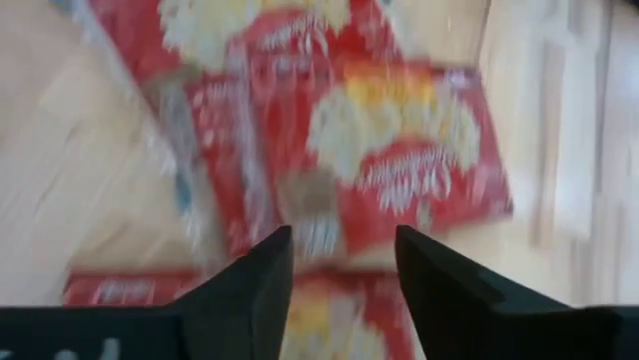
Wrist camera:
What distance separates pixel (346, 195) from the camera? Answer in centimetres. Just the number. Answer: 15.8
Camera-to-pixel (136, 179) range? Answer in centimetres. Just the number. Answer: 15.4
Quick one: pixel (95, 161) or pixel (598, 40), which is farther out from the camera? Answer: pixel (598, 40)
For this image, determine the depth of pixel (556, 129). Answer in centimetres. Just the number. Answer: 27.4
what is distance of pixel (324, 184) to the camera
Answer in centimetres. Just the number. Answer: 15.7
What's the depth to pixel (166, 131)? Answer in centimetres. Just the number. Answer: 15.9
